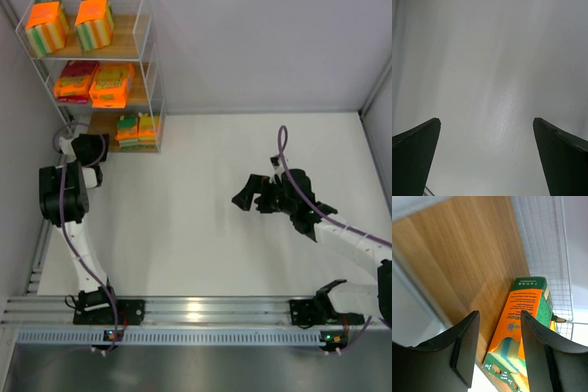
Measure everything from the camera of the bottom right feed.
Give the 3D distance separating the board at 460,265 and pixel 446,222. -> Approx. 3.5 centimeters
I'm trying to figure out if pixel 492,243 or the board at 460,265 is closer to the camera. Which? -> The board at 460,265
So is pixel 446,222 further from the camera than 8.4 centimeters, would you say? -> Yes
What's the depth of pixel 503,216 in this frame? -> Approx. 20.3 centimeters
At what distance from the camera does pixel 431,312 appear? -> Approx. 12.5 centimeters
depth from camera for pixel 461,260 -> Approx. 14.0 centimeters
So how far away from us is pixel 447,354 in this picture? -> Approx. 6.4 centimeters
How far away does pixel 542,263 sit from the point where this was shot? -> Approx. 28.7 centimeters
